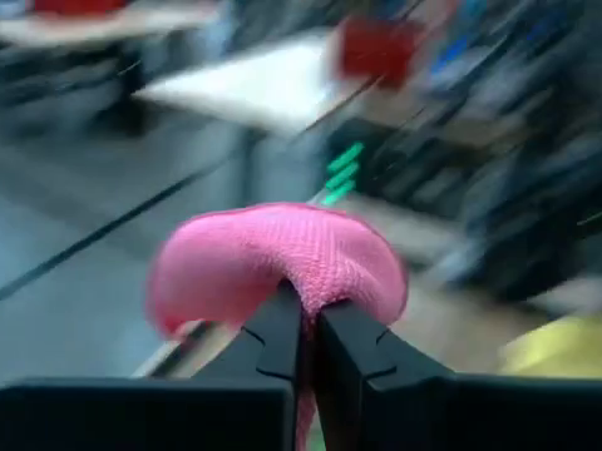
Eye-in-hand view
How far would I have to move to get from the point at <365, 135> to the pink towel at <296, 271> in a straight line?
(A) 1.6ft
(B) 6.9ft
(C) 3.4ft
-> B
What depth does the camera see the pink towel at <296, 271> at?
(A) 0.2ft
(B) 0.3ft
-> B
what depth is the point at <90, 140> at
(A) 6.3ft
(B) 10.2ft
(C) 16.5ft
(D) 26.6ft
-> B
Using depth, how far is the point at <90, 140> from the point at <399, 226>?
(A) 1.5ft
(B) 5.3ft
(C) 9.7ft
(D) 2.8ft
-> C
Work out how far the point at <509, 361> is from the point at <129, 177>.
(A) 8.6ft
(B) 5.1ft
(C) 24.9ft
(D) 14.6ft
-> A
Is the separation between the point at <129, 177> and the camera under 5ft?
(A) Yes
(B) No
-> B
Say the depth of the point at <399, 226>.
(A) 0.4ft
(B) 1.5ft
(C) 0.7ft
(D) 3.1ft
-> D
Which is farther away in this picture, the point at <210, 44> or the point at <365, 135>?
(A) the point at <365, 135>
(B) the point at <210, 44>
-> B
